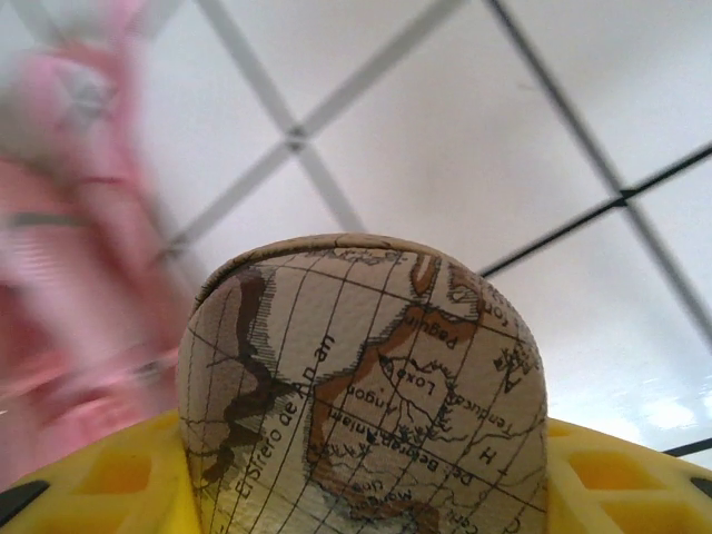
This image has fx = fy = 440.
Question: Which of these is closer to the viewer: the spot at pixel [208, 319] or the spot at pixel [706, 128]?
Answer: the spot at pixel [208, 319]

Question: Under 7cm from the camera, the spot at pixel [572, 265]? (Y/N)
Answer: N

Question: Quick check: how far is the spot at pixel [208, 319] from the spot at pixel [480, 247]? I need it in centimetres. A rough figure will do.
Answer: 14cm

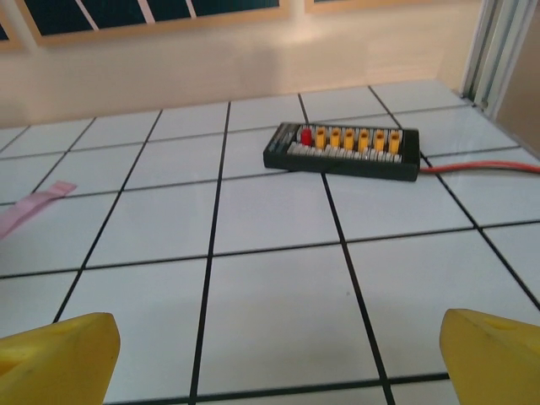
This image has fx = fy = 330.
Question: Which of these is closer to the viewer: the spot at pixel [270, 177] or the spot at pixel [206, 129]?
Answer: the spot at pixel [270, 177]

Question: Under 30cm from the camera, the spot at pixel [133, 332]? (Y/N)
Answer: Y

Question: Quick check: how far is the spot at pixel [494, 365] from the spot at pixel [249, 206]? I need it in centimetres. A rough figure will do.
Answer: 23cm

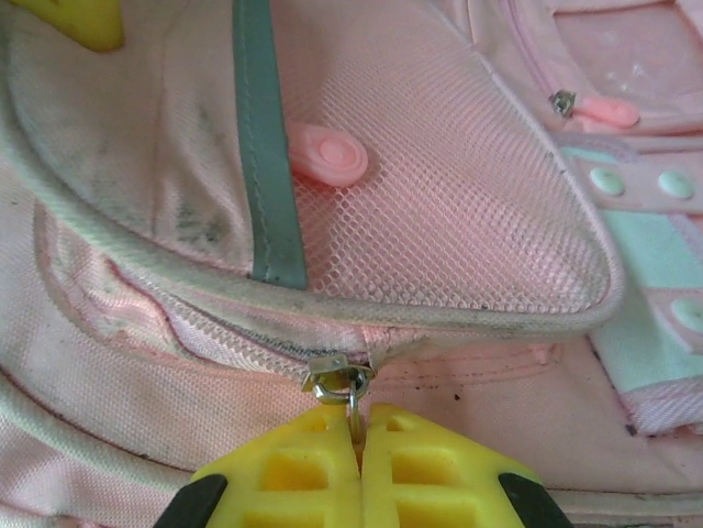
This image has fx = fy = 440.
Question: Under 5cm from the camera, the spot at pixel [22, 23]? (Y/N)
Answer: N

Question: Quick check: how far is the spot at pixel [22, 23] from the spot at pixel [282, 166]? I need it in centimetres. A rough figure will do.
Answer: 6cm

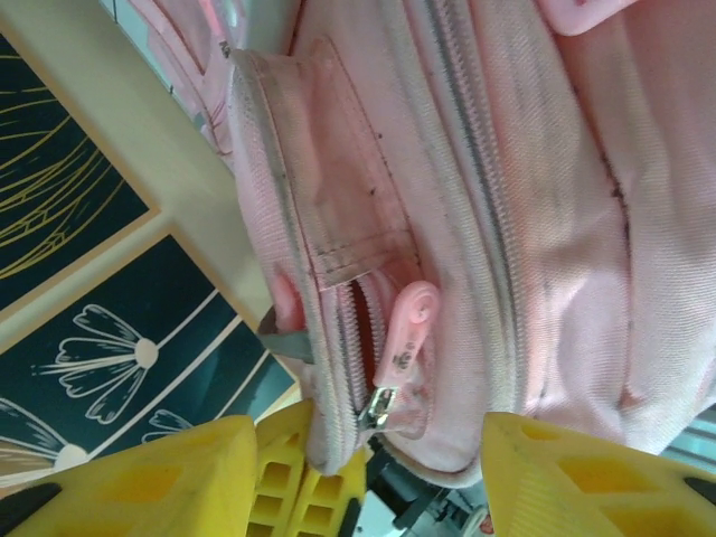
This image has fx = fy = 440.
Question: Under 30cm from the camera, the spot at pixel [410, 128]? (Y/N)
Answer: Y

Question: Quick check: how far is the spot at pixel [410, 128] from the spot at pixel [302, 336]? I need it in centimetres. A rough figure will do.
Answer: 7cm

